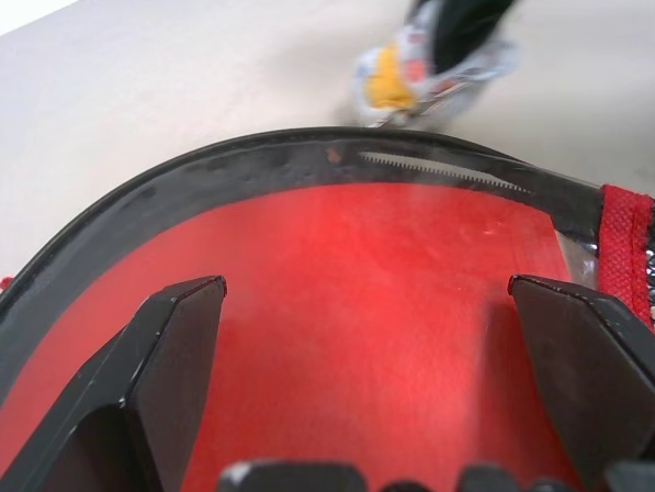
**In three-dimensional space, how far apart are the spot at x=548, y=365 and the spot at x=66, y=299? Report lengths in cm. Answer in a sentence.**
A string stretched from the spot at x=548, y=365 to the spot at x=66, y=299 would measure 12.6 centimetres.

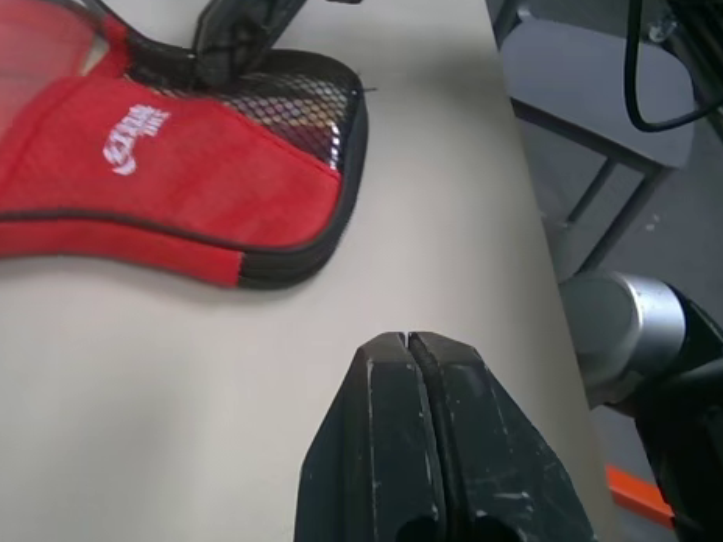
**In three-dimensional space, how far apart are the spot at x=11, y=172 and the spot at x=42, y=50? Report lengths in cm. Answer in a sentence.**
A string stretched from the spot at x=11, y=172 to the spot at x=42, y=50 would measure 7.5 centimetres.

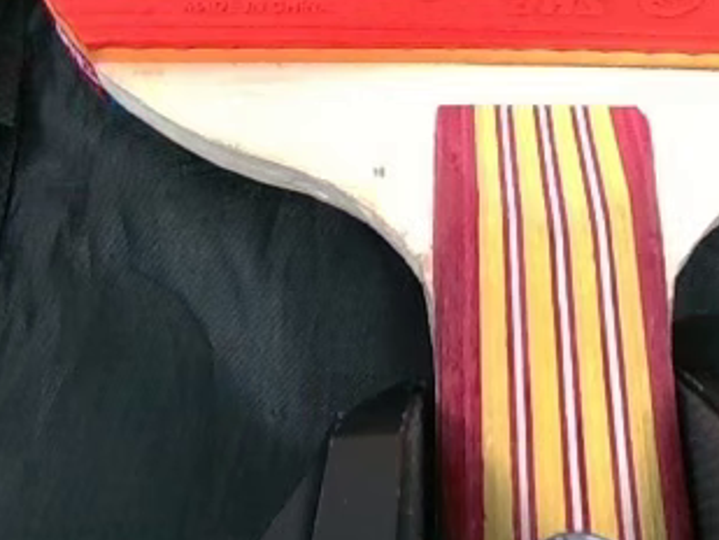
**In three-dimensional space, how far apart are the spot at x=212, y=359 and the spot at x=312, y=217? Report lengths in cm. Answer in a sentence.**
A string stretched from the spot at x=212, y=359 to the spot at x=312, y=217 would measure 2.4 centimetres.

